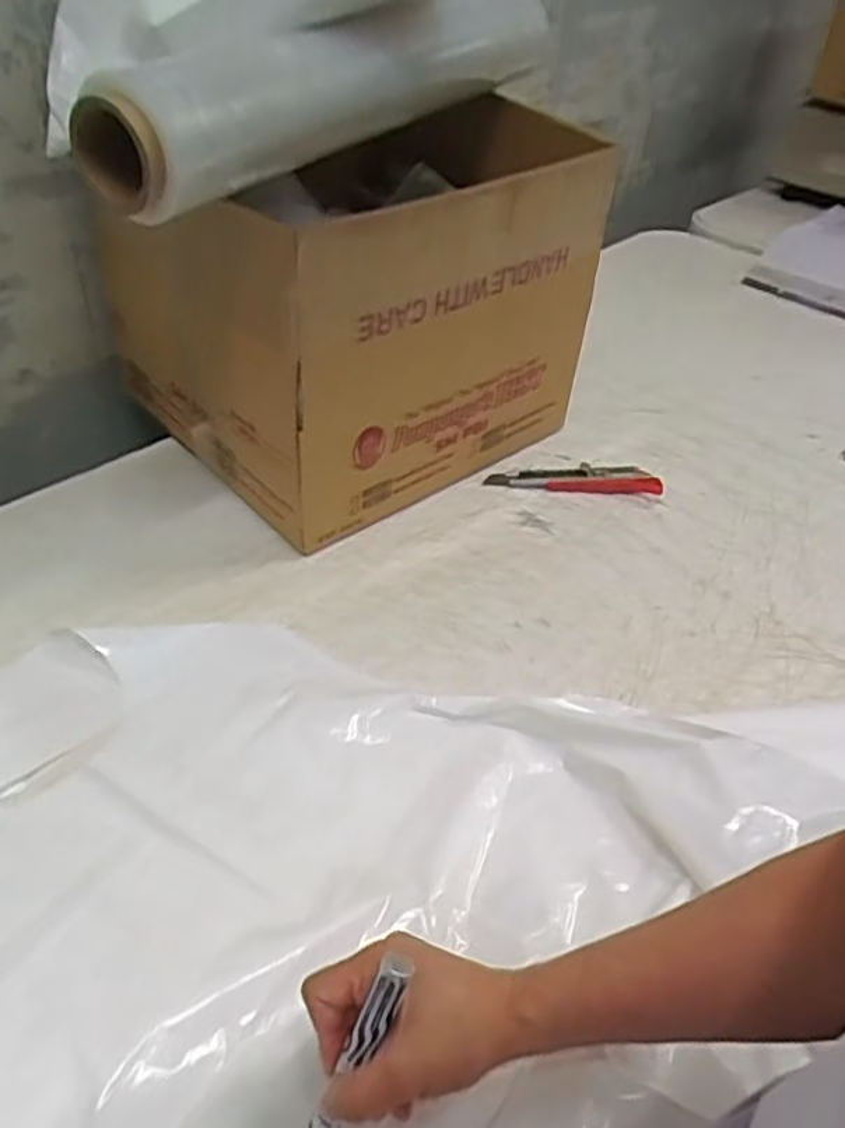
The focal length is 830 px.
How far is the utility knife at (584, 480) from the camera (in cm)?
83.9
